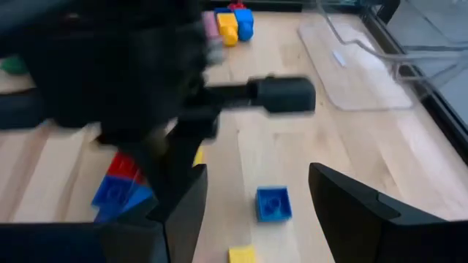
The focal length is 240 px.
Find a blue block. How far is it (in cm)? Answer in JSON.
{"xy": [273, 205], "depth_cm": 24.4}
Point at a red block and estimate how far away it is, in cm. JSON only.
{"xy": [124, 169], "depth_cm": 24.6}
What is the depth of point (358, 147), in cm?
31.6
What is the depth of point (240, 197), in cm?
26.4
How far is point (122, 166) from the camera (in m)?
0.247
